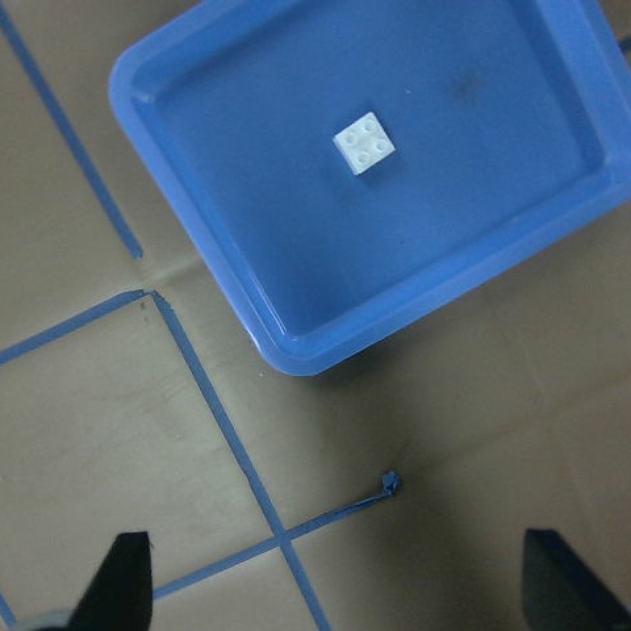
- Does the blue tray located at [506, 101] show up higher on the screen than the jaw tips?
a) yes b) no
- a
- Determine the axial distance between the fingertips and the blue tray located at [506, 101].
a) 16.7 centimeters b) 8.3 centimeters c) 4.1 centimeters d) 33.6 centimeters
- d
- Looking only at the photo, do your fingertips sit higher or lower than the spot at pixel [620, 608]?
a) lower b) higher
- b
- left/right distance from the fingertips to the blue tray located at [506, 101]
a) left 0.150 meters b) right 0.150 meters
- b
